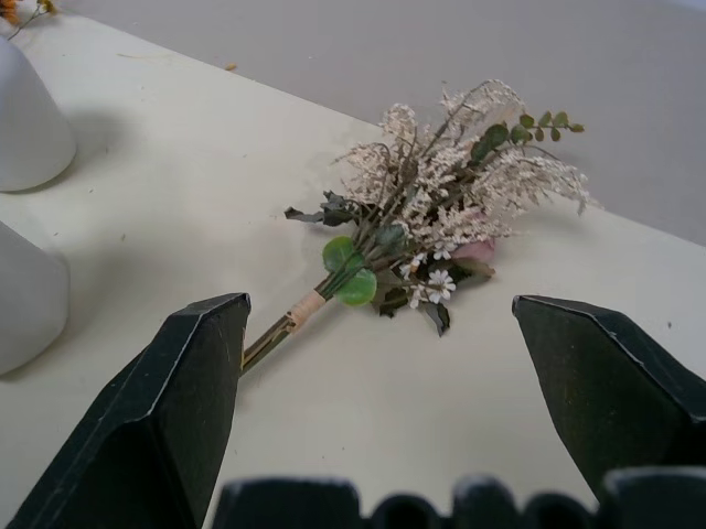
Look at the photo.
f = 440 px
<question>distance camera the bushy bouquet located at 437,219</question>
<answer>around 25.8 cm</answer>
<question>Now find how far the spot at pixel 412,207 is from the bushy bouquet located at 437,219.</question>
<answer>around 1.7 cm</answer>
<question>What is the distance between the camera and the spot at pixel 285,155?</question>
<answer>around 34.6 cm</answer>
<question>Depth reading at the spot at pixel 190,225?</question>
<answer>around 30.0 cm</answer>
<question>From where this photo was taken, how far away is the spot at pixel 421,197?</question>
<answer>around 25.2 cm</answer>
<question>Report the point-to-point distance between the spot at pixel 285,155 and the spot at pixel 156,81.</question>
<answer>around 14.1 cm</answer>
